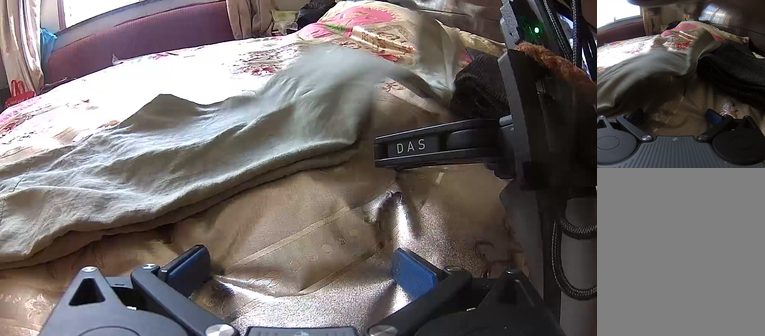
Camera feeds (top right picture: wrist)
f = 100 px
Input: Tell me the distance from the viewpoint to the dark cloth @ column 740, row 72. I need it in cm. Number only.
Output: 16.7
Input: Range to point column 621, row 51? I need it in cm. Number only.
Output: 45.8
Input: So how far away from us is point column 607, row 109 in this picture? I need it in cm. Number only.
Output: 10.7
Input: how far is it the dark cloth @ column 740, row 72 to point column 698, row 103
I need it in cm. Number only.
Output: 11.0
